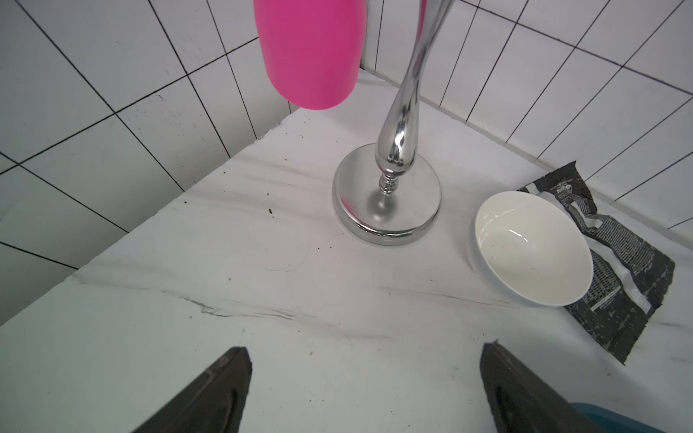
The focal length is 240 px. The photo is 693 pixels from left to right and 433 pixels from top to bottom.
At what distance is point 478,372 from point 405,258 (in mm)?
128

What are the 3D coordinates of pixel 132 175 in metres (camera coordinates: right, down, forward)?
(-0.294, -0.050, 0.316)

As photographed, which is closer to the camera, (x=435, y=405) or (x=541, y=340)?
(x=435, y=405)

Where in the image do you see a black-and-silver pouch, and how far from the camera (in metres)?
(618, 263), 0.293 metres

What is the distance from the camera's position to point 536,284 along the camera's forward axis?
26.2 cm

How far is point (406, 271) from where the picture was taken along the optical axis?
0.944 feet

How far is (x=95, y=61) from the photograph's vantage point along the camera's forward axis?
0.24 m

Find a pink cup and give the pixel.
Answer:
(311, 52)

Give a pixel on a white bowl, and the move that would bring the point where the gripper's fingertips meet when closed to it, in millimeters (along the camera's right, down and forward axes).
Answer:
(533, 248), offset (205, -16, 191)

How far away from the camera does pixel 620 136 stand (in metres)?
0.32

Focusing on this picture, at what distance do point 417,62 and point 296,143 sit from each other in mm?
210

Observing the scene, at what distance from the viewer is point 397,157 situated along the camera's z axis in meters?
0.27

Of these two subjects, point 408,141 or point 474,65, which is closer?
point 408,141

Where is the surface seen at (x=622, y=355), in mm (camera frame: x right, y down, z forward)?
(277, 136, 255)

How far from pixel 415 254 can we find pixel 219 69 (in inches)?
14.39

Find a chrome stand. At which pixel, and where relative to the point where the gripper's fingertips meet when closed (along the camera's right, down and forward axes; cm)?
(386, 195), offset (3.7, -7.7, 21.7)

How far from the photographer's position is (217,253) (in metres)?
0.28

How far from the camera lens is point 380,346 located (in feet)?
0.82

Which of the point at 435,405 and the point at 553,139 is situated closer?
the point at 435,405

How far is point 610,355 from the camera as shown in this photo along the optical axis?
10.25 inches

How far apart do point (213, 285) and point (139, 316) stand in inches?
2.73
